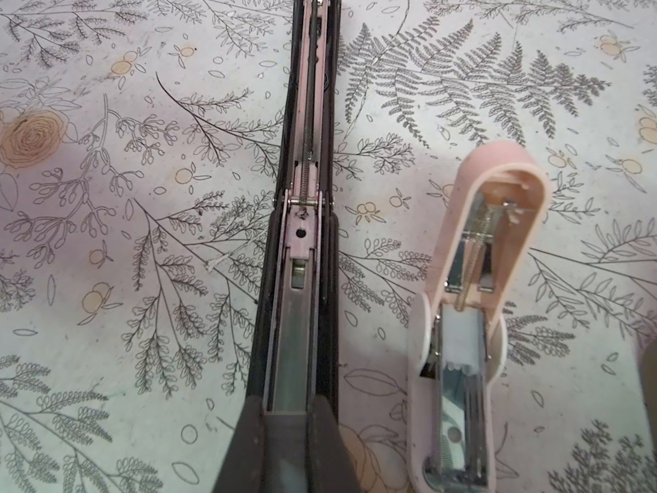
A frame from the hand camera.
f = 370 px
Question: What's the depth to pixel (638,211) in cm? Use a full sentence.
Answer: The distance between the lens and pixel (638,211) is 18.5 cm.

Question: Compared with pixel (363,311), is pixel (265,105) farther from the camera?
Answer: Yes.

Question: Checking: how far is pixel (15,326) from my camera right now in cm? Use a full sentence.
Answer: The estimated depth of pixel (15,326) from the camera is 15.1 cm.

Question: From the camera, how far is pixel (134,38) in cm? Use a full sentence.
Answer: From the look of it, pixel (134,38) is 22.2 cm from the camera.

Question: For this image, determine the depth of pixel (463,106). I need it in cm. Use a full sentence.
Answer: Relative to the camera, pixel (463,106) sits at a depth of 20.6 cm.

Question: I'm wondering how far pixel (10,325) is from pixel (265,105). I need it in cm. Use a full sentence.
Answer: In the real scene, pixel (265,105) and pixel (10,325) are separated by 15.9 cm, point to point.

